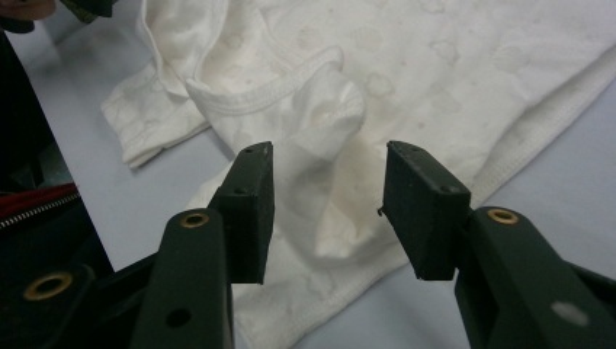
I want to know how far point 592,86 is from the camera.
About 14 centimetres

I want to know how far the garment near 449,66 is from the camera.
About 16 centimetres

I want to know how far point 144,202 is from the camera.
About 20 centimetres

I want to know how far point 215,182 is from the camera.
About 18 centimetres

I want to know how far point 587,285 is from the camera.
About 6 centimetres

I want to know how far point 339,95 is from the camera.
About 12 centimetres

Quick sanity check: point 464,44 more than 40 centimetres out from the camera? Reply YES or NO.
NO

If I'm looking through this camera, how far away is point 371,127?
About 16 centimetres

